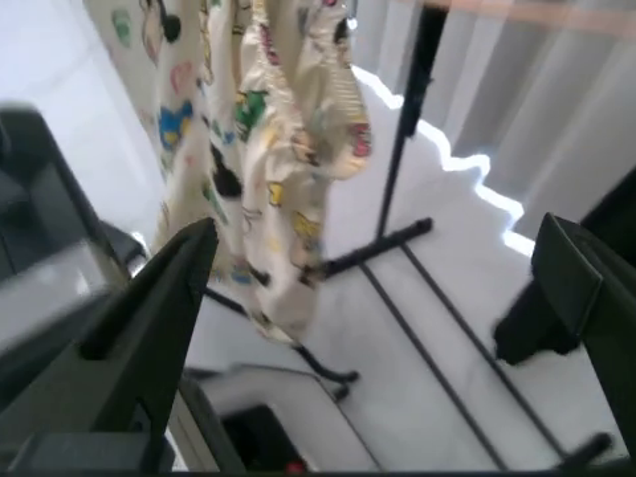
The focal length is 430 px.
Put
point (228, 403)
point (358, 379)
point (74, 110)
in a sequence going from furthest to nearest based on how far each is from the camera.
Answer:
point (74, 110) → point (358, 379) → point (228, 403)

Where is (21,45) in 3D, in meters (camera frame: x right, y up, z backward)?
(-1.173, 0.766, -1.759)

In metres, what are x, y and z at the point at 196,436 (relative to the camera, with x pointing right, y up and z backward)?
(-0.083, -0.136, -0.298)

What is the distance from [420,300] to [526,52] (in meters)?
0.73

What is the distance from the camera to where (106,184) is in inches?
53.88

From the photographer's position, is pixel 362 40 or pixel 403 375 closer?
pixel 403 375

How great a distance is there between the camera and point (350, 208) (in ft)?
4.52

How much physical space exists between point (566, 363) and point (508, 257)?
0.33 metres

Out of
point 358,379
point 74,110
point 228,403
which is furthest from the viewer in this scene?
point 74,110

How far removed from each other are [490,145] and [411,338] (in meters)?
0.67

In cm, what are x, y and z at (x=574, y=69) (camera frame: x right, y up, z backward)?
(61.7, 40.7, -98.5)

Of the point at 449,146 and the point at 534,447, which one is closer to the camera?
the point at 534,447

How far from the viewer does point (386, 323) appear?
3.819 ft

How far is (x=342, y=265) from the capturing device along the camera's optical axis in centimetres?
122.5

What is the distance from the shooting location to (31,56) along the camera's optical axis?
1.72 metres

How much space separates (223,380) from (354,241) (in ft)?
2.02

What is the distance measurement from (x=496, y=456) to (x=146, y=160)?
1.31 meters

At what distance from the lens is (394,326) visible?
3.802 feet

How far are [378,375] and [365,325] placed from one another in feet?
0.45

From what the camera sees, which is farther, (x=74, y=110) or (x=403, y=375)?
(x=74, y=110)

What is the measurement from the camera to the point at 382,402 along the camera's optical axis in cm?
105.7

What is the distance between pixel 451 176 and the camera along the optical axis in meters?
1.41

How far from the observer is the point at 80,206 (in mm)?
389
